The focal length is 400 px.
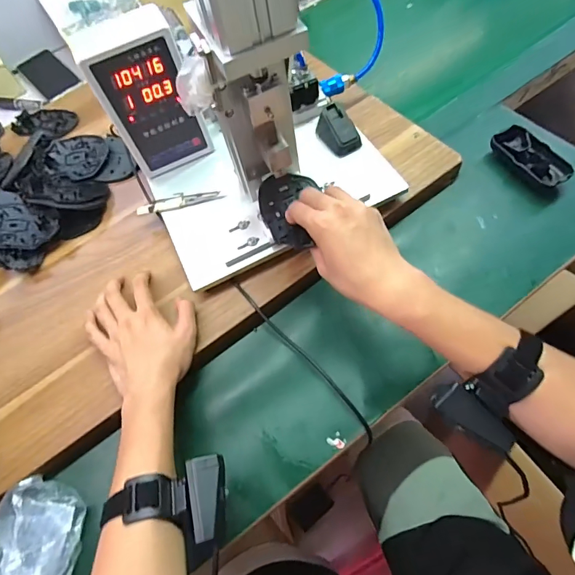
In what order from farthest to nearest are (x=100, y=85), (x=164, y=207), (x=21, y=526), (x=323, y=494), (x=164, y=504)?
1. (x=323, y=494)
2. (x=164, y=207)
3. (x=100, y=85)
4. (x=21, y=526)
5. (x=164, y=504)

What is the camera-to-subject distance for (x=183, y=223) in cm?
53.3

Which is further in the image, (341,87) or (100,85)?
(341,87)

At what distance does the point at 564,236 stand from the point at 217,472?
1.642 feet

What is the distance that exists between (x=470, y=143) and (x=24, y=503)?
0.724 metres

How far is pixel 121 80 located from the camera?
0.466m

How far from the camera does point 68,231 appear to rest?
58.7 centimetres

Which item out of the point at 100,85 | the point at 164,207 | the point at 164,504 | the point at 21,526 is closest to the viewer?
the point at 164,504

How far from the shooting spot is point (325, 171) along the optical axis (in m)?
0.545

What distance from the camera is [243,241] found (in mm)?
494

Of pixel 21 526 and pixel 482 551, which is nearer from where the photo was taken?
pixel 21 526

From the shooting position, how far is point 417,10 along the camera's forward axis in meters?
0.994

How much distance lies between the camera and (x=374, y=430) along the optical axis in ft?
1.906

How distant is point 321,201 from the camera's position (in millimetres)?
396

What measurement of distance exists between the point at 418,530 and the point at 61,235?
639 millimetres

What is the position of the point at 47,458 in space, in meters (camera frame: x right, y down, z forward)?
(-0.262, 0.187, 0.438)

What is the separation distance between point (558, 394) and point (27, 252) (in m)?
0.641

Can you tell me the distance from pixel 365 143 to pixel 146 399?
1.414 feet

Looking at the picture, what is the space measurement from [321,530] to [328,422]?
2.400 feet

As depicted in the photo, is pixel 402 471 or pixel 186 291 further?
pixel 402 471

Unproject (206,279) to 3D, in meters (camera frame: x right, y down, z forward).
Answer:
(-0.099, -0.010, 0.490)

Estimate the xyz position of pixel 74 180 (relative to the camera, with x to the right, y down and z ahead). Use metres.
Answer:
(-0.328, -0.164, 0.615)

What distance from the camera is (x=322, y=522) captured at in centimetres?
101.8
